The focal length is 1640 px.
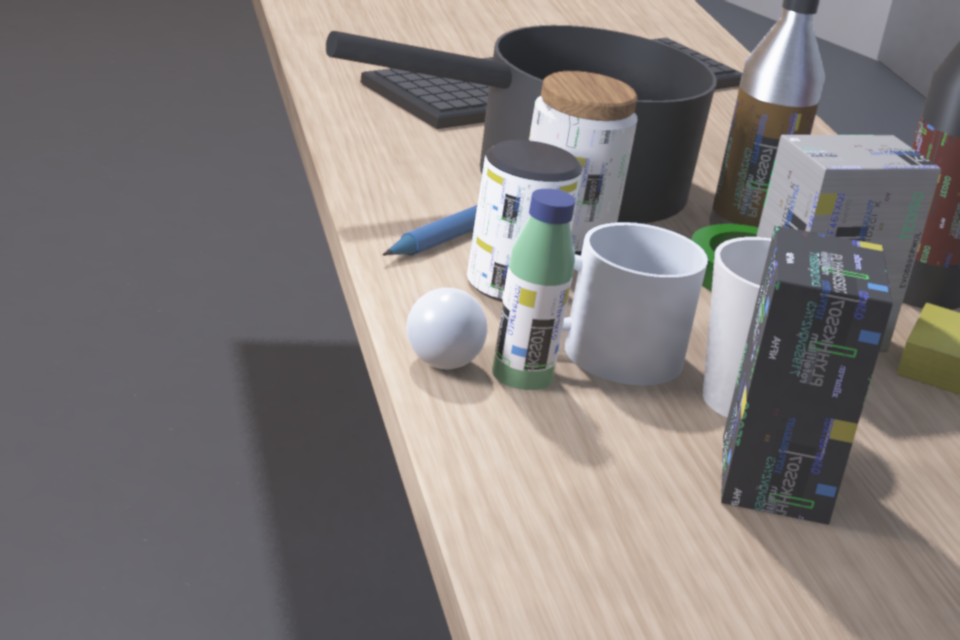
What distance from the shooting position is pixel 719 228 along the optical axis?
1390 millimetres

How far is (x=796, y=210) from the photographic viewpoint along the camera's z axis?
1.209 metres

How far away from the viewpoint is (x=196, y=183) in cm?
293.7

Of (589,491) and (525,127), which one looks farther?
(525,127)

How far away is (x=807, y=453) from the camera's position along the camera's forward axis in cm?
102.2

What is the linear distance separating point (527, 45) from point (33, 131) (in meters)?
1.754

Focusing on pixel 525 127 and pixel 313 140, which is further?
pixel 313 140

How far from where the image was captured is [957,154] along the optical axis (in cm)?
130.1

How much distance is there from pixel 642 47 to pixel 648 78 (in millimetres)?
30

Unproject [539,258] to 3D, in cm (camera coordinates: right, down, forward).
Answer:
(4.0, -4.1, 109.9)

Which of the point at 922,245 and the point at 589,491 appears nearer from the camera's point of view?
the point at 589,491

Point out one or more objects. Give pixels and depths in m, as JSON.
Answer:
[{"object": "bottle", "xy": [536, 294], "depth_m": 1.109}, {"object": "marker", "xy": [434, 233], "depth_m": 1.318}]

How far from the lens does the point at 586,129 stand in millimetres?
1287

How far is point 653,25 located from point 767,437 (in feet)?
3.491

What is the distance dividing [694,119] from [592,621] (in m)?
0.617

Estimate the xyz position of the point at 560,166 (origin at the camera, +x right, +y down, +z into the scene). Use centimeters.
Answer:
(6.0, -11.5, 122.8)

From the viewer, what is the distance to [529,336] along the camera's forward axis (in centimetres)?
112.3

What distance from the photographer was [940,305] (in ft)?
4.463
